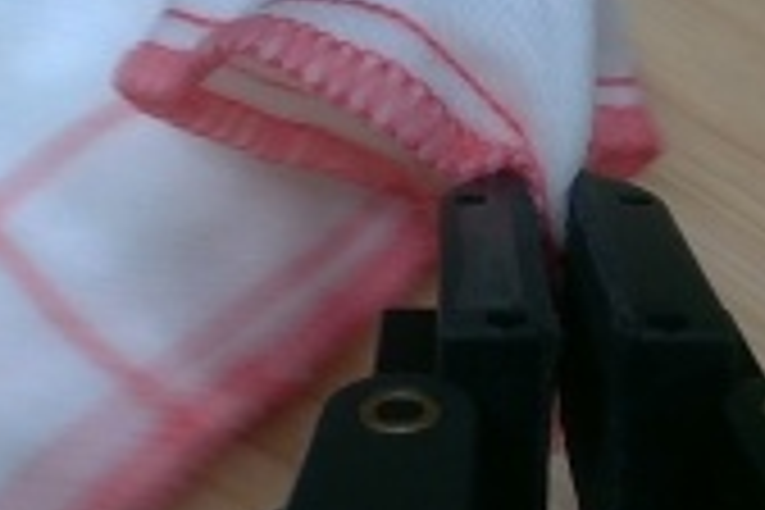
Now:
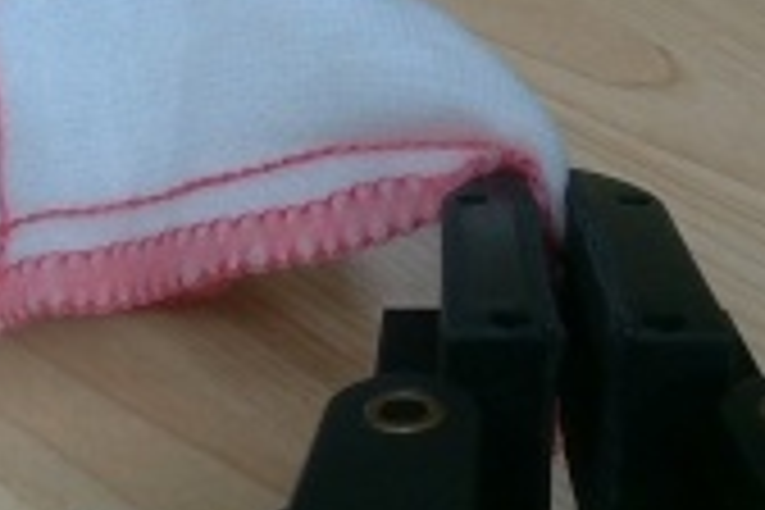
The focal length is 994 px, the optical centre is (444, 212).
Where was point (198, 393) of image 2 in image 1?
out of view
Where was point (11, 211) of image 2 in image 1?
hidden
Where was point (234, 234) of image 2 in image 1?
out of view
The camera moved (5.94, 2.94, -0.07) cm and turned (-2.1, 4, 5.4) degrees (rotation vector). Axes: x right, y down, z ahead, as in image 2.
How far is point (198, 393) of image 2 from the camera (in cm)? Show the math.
In image 1: out of view, so can't triangulate
Depth ~ 14.3 cm
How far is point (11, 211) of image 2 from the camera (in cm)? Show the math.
In image 1: hidden, so can't triangulate
Depth ~ 11.9 cm
